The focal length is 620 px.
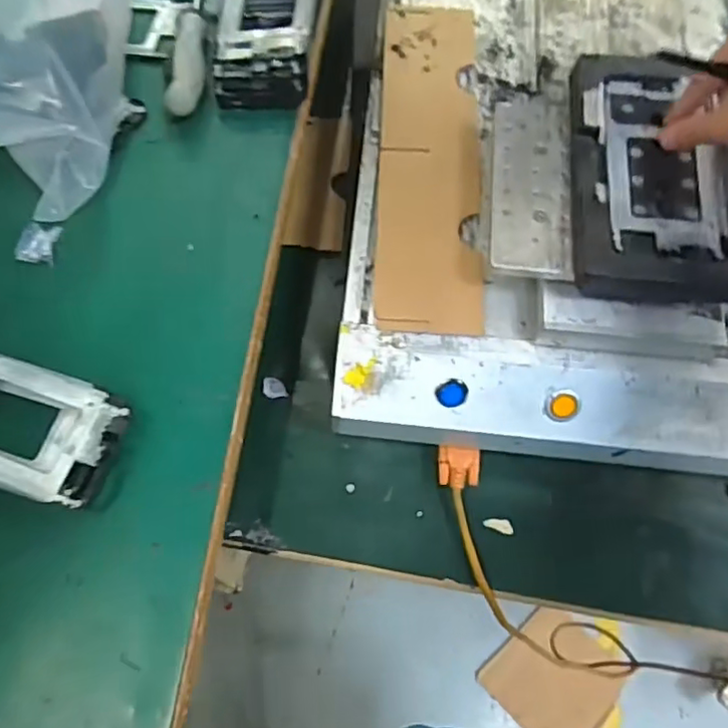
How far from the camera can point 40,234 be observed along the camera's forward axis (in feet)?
1.46

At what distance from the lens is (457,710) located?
0.99 meters

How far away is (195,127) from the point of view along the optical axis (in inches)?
20.32

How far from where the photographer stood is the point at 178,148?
510 millimetres

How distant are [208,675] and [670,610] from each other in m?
0.76

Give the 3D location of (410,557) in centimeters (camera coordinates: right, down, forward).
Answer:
(3.7, 16.1, 50.5)

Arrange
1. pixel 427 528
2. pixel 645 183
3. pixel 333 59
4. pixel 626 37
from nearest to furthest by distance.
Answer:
1. pixel 645 183
2. pixel 427 528
3. pixel 626 37
4. pixel 333 59

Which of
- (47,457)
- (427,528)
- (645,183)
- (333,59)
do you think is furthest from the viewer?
(333,59)

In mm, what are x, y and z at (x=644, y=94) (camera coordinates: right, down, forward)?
(199, -191, 491)

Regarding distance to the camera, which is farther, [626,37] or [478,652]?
[478,652]

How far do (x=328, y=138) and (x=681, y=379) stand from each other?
0.44 metres

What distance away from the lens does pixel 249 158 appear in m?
0.50

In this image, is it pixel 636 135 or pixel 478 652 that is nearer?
pixel 636 135

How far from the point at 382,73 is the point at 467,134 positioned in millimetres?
97

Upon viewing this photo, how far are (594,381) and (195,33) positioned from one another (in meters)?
0.42

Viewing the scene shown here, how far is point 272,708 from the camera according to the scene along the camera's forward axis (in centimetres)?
98.4

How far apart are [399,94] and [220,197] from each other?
0.626 feet

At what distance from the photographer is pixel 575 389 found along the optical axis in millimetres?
461

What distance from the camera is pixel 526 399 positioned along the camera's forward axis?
46.3 centimetres

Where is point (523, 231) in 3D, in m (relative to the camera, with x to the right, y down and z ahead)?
(0.109, -0.090, 0.456)

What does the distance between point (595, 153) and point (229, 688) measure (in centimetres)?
93.9

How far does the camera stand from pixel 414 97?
56.2cm

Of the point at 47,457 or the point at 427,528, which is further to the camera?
the point at 427,528
